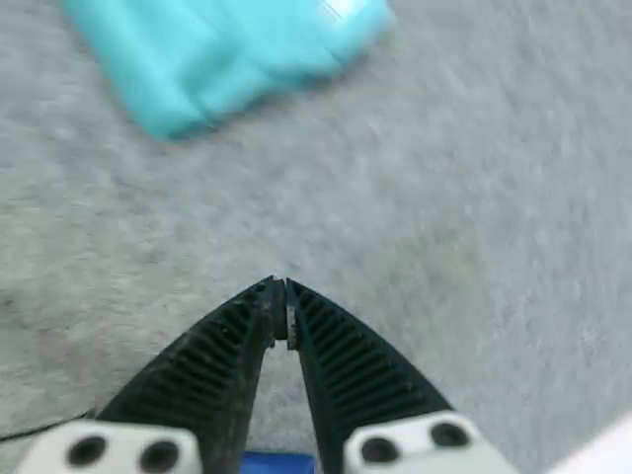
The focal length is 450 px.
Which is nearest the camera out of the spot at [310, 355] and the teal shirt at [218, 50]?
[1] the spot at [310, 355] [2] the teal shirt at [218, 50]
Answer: 1
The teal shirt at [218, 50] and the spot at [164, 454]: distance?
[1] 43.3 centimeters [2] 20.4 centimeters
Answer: 2
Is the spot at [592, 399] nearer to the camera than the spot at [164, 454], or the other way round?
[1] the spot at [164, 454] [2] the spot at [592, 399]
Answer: 1
